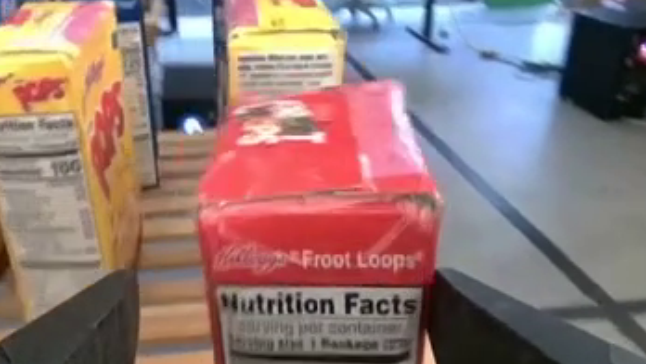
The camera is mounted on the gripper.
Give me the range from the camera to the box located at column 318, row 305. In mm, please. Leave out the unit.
103
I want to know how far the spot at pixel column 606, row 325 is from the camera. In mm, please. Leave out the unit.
1891
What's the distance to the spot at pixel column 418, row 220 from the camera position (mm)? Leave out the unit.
97
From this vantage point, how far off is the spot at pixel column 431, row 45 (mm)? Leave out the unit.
4611
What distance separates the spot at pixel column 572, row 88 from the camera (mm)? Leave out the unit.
3616
